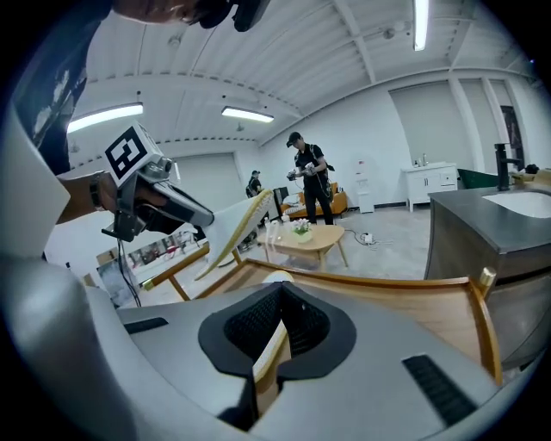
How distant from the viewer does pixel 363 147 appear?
2.313 meters

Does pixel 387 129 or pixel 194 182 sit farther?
pixel 194 182

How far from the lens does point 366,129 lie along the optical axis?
6.983 feet

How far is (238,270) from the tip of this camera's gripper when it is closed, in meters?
0.406

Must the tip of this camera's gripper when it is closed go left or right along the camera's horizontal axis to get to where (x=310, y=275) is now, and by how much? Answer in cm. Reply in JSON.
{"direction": "right", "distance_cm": 7.9}

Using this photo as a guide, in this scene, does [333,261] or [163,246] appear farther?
[163,246]

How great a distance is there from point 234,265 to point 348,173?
304.2cm

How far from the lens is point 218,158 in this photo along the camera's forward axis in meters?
3.407

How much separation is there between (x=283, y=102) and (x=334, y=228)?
289.4 centimetres

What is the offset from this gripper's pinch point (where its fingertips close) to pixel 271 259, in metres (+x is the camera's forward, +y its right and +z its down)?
(1.746, -0.141, 0.525)

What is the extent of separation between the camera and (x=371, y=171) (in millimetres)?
2389

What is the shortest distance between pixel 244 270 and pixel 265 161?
4377 millimetres

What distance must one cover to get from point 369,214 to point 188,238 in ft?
13.198

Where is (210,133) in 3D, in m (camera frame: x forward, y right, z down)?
(2.682, -1.788, -2.184)

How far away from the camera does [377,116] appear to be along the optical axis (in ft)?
6.135

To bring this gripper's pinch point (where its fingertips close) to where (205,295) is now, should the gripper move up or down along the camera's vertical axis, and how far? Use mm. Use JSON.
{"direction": "down", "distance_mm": 190}

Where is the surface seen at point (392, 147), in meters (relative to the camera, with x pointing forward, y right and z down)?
(1.938, 2.200, -1.444)

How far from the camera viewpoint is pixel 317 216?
318.8 cm

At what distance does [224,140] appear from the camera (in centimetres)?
329.0

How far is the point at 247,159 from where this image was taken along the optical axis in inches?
152.10

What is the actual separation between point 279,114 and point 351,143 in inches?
75.67

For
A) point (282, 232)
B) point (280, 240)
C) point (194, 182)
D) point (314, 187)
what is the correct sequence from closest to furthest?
1. point (280, 240)
2. point (282, 232)
3. point (314, 187)
4. point (194, 182)

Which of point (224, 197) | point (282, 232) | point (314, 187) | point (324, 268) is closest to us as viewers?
point (324, 268)

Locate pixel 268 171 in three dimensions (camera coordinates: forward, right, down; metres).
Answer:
(4.308, -0.465, -1.653)

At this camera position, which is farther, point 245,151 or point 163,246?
point 245,151

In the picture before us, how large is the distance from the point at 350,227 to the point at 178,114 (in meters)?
3.688

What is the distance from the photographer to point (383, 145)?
2.040 meters
